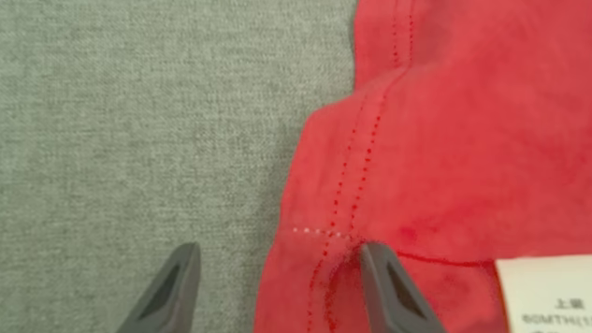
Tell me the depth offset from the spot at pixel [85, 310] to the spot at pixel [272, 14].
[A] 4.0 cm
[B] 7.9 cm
A
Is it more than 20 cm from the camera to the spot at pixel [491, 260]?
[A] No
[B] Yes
A
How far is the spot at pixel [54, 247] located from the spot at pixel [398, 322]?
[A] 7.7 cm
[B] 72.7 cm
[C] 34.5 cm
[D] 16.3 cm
A
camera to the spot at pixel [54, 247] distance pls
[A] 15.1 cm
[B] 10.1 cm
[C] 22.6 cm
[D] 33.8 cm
B
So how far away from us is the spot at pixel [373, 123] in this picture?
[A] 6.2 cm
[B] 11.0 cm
B
